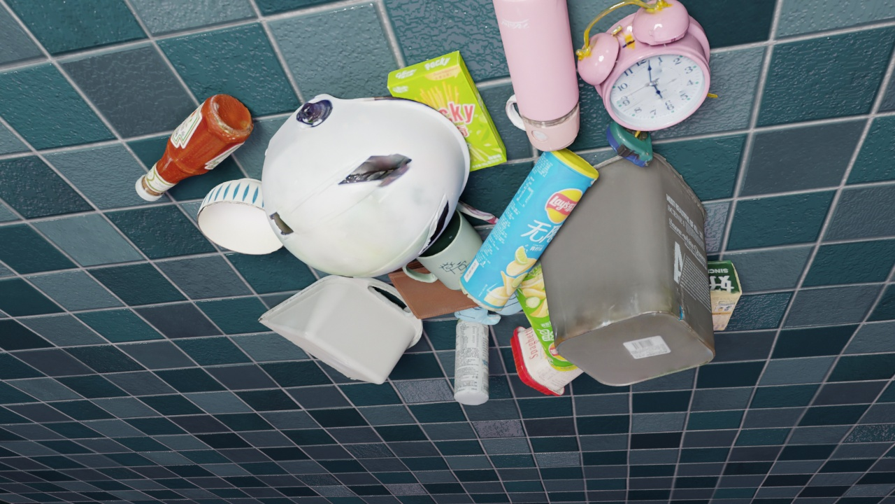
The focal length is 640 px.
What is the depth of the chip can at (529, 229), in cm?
78.8
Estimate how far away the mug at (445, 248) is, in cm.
87.2
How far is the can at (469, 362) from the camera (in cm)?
110.0
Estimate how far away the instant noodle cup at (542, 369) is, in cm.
111.0
